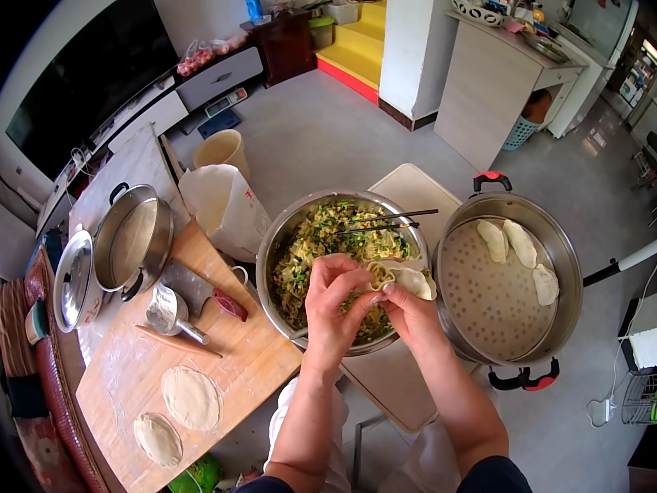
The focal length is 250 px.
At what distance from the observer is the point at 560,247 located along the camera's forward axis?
36.8 cm

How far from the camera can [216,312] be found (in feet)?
1.754

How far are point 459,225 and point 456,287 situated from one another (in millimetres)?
140

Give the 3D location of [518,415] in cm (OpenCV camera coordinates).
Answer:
(84.0, 76.0, 70.1)

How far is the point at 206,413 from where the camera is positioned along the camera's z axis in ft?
1.429

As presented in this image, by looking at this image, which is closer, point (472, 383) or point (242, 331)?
point (472, 383)

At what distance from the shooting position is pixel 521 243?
0.427 metres

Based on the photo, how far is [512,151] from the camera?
116.5cm

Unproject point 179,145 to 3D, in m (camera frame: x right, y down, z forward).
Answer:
(-1.112, -0.745, 1.526)

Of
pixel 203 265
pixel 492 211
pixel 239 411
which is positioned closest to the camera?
pixel 239 411

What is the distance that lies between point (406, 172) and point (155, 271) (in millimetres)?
744

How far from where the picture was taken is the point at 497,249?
1.414ft

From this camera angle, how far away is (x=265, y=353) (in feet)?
1.579

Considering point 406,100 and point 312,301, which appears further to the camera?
point 406,100

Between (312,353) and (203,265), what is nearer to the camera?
(312,353)

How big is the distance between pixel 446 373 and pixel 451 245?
0.283 m

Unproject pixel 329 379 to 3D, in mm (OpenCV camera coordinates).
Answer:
(-1, 172, 298)

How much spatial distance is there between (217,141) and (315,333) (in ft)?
3.543

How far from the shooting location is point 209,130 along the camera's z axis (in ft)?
4.812

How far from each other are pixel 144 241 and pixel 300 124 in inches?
45.46

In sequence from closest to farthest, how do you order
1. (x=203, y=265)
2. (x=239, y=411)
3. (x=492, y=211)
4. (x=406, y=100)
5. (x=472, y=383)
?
(x=472, y=383) → (x=239, y=411) → (x=492, y=211) → (x=203, y=265) → (x=406, y=100)

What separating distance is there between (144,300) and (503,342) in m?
0.896

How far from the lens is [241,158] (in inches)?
42.82
